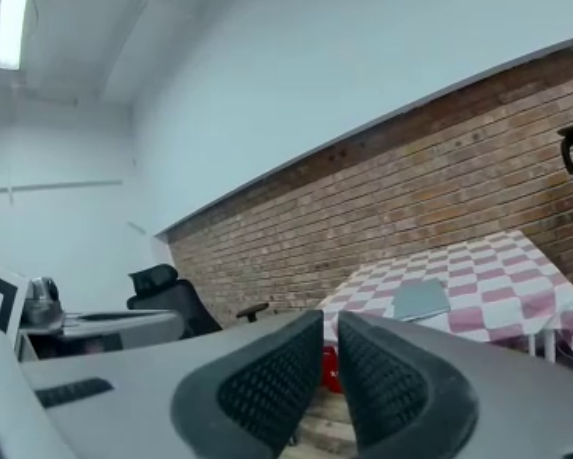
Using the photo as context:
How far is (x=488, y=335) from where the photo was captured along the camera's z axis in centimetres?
42.1

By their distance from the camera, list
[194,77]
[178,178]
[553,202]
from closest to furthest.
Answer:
[553,202] < [194,77] < [178,178]

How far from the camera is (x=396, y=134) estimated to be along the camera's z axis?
40.32 inches

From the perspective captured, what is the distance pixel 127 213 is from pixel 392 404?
124.23 inches

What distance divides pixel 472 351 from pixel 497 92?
121.3 cm

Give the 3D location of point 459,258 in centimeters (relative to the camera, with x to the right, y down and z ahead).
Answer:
(66.0, 13.2, 79.1)

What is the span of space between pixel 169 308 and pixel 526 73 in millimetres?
2296

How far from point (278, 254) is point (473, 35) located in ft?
5.377

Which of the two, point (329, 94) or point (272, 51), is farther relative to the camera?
point (272, 51)

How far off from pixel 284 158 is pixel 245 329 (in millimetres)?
1290

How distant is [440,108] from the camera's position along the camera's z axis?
2.834 ft

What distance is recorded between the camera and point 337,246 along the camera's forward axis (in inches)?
53.76

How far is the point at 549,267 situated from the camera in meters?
0.408

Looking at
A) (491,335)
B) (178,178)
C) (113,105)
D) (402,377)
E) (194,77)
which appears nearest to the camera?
(402,377)

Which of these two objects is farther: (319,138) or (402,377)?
(319,138)

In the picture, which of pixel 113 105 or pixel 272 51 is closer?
pixel 272 51

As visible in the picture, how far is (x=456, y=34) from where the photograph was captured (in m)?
0.635

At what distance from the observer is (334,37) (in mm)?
972

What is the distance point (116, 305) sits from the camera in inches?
92.97

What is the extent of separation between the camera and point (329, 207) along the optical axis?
1347 mm

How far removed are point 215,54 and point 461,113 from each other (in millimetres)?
1737

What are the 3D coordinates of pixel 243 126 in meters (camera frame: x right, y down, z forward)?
(-0.292, -0.654, 1.469)

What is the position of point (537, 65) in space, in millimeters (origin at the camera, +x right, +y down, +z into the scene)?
(1050, -670, 533)
